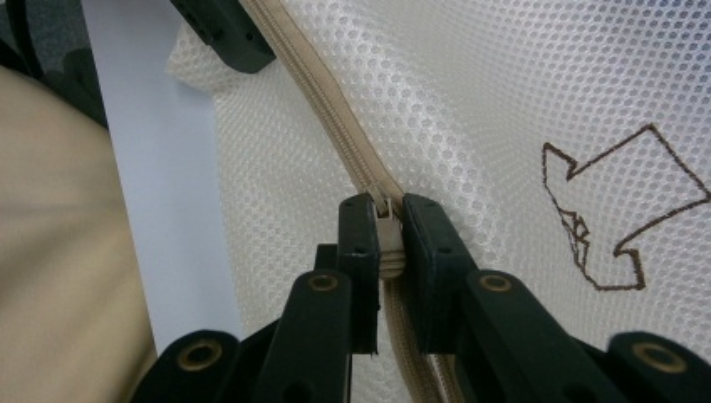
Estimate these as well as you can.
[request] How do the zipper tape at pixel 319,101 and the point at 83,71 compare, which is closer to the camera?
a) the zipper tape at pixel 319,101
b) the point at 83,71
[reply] a
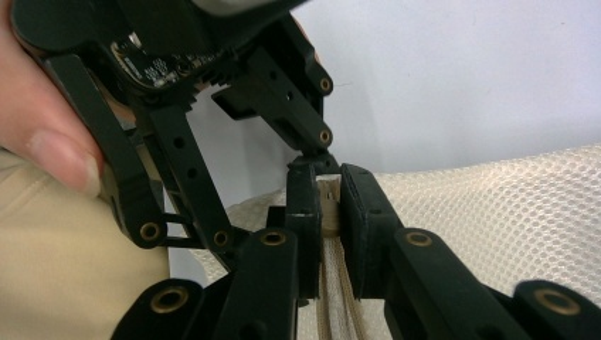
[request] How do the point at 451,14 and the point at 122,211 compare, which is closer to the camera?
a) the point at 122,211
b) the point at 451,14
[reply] a
